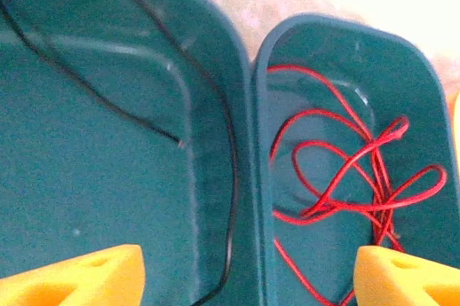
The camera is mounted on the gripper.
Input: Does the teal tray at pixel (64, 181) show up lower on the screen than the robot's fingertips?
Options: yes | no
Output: no
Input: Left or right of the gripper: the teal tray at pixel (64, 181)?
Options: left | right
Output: left
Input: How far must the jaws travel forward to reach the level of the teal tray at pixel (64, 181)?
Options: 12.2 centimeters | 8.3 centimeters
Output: 8.3 centimeters
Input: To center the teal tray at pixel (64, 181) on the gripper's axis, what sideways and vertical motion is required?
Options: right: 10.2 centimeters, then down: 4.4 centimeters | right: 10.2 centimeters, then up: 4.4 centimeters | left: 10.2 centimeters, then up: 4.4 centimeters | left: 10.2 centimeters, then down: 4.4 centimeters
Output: left: 10.2 centimeters, then down: 4.4 centimeters
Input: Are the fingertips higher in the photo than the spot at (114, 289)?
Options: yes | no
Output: yes
